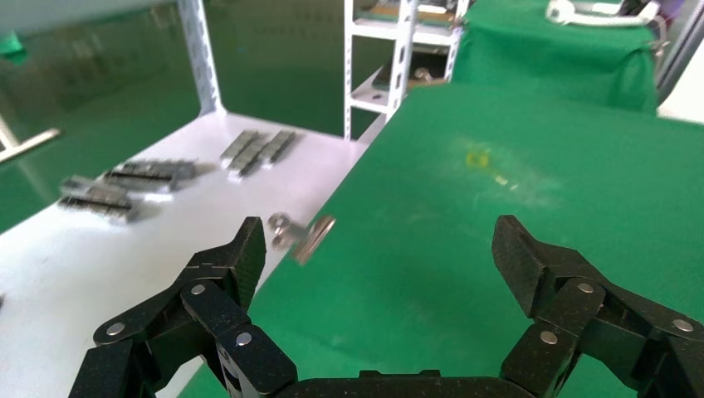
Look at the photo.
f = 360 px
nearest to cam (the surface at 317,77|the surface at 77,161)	The surface at 77,161
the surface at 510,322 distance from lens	33.6 centimetres
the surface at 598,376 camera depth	30.0 centimetres
